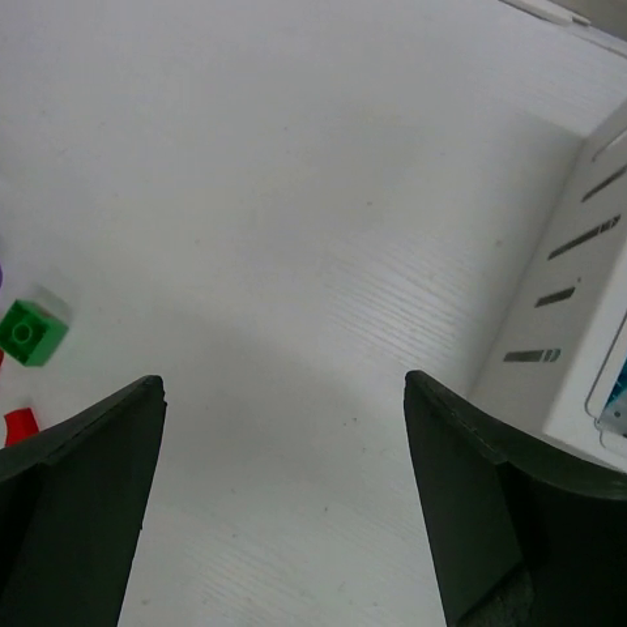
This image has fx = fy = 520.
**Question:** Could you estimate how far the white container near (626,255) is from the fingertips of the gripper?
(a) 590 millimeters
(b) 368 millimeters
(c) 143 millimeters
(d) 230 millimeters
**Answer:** c

